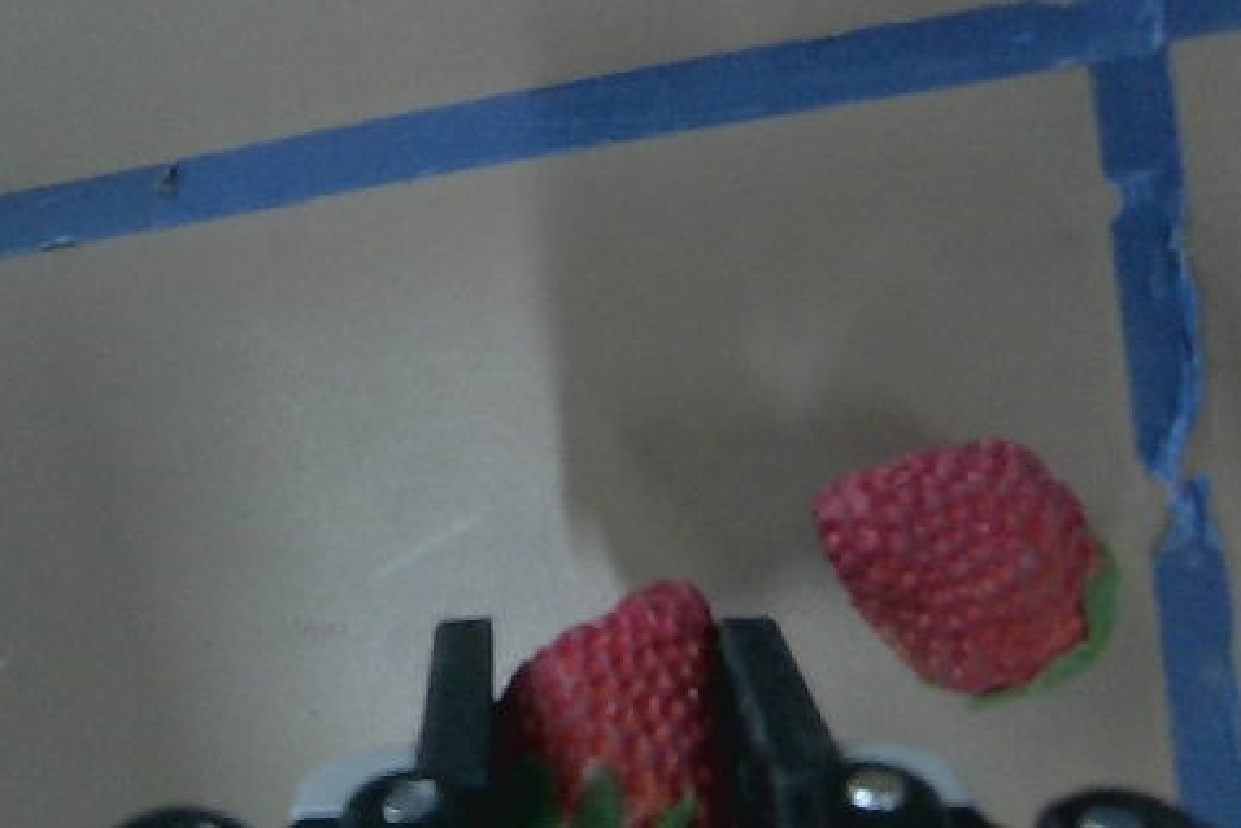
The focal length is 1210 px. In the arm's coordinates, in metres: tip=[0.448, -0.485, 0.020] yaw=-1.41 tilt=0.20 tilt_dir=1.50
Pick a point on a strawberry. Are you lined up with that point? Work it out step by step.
Strawberry: pixel (964, 554)
Where the gripper would land: (606, 696)
Gap right in the picture ≈ 0.044 m
Gap up in the picture ≈ 0.022 m
Picture right, in the arm's axes = (cos(yaw), sin(yaw)) = (cos(-1.41), sin(-1.41)) = (0.160, -0.987)
Picture up, in the arm's axes = (-sin(yaw), cos(yaw)) = (0.987, 0.160)
Move = gap right · picture right + gap up · picture up = 0.044 · (0.160, -0.987) + 0.022 · (0.987, 0.160) = (0.029, -0.040) m
Target = tip + move = (0.448, -0.485) + (0.029, -0.040) = (0.477, -0.525) m
Distance to move = √(0.029² + (-0.040)²) = 0.049 m
Lined up (within 0.02 m)? 0.049 ≥ 0.02, so no
